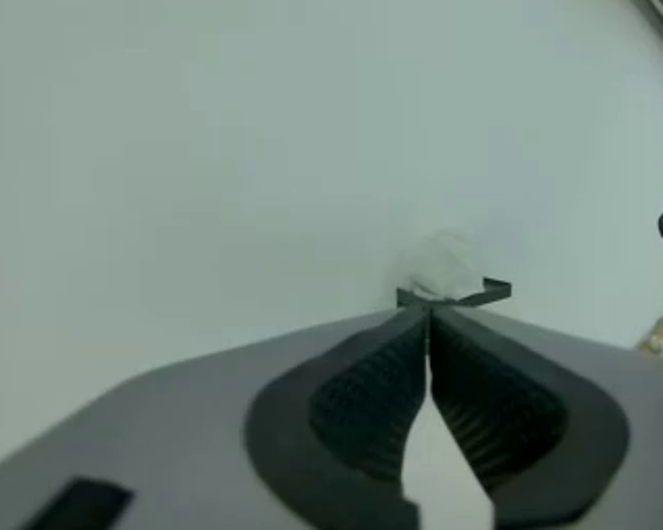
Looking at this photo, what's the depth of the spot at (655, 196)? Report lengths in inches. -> 35.5 inches
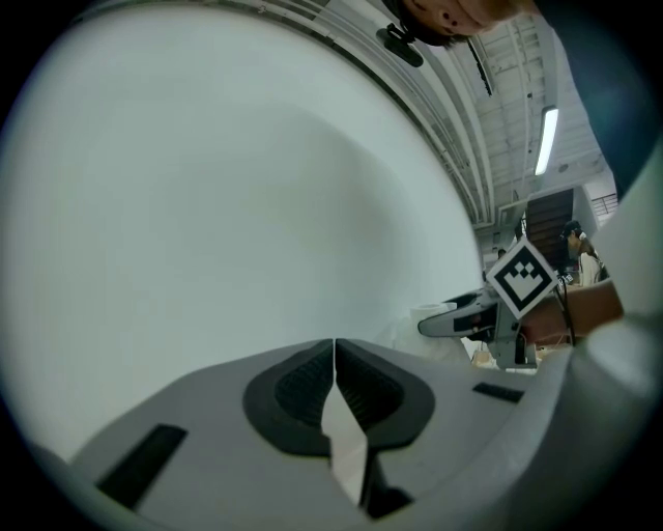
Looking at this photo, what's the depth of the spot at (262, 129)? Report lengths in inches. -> 6.7 inches
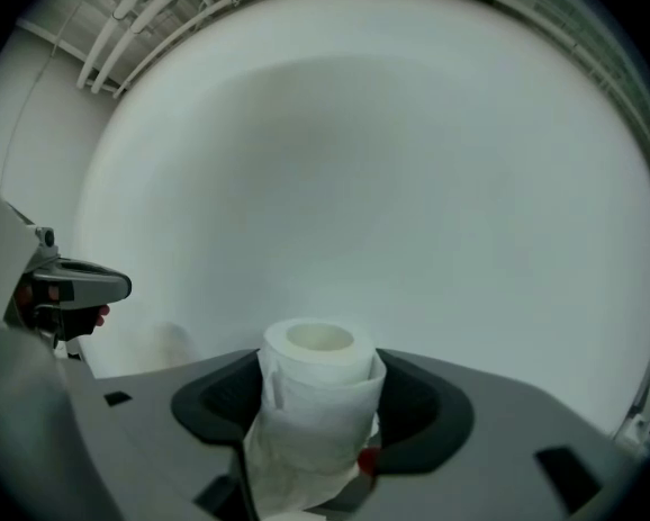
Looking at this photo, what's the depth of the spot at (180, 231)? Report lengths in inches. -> 7.0 inches
